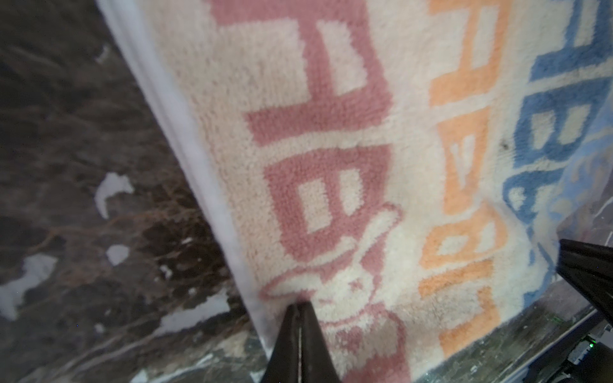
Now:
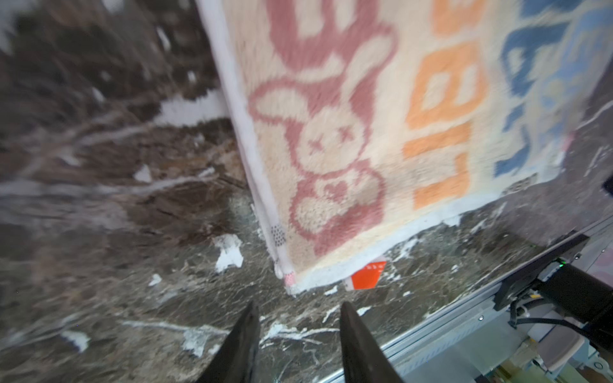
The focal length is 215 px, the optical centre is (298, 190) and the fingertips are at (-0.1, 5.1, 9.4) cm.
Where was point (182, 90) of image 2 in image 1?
[182, 303]
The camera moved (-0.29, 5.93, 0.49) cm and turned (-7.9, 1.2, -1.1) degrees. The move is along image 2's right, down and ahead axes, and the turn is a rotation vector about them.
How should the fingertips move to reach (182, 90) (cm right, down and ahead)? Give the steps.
Same point in image 1: (182, 303)
Lens distortion: small
Without the rotation = (182, 303) rotated by (7.9, -1.2, 1.1) degrees = (181, 266)
Parallax in y = 266 - 90 = 176 px
Pixels from centre = 266 - 190 = 76 px
Depth = (focal length * move down - pixels from centre * move ahead) / parallax = (215 * 5.93 - 76 * 0.49) / 176 = (1274.95 - 37.24) / 176 = 1237.71 / 176 = 7.0 cm
Right of the camera: about -3.8 cm
Down from the camera: about -3.0 cm
From the fingertips = (right, down, depth) - fingertips = (-3.8, -3.0, 7.0) - (-0.1, 5.1, 9.4) = (-3.7, -8.1, -2.4) cm
Would the fingertips close on that exact spot? no
